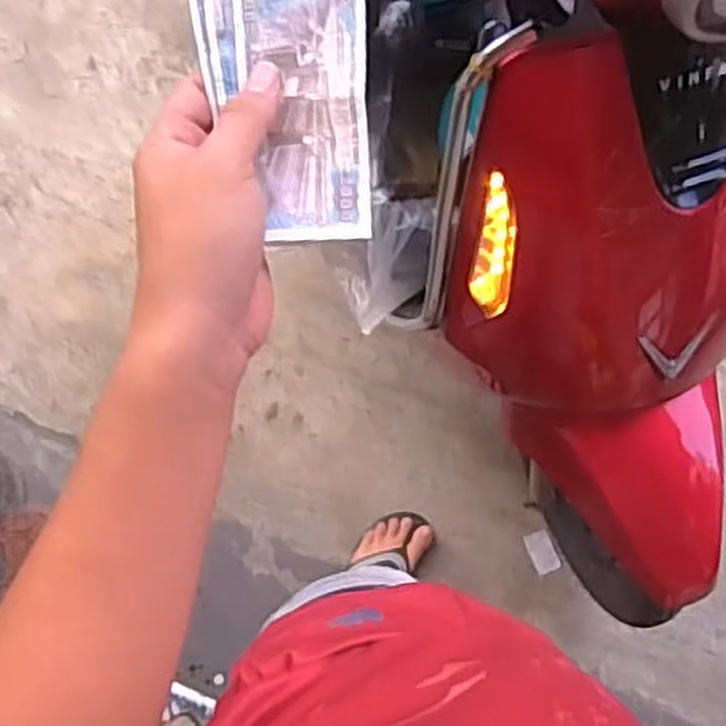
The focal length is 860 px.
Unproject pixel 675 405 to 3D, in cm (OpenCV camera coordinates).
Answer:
(39.0, 5.6, 105.6)

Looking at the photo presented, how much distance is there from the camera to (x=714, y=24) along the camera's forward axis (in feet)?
1.87

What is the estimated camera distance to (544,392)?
41.46 inches

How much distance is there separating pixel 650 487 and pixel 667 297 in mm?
244

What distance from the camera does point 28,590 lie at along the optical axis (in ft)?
1.24

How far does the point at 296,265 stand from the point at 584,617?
0.79 metres

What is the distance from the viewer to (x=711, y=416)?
40.37 inches

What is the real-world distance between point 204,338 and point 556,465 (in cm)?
75.0

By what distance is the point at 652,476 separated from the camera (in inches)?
40.88

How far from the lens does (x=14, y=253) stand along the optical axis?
159.5 centimetres

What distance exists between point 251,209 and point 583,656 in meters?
1.27

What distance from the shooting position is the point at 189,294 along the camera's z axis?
385 millimetres

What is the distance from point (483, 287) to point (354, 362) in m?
0.70

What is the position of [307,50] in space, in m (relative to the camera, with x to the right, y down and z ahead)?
(-0.026, -0.151, 0.437)

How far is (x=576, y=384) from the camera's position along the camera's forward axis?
1.04 m

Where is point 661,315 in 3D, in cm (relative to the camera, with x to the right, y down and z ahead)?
(33.7, -5.0, 96.2)

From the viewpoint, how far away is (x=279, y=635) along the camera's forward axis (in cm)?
59.3
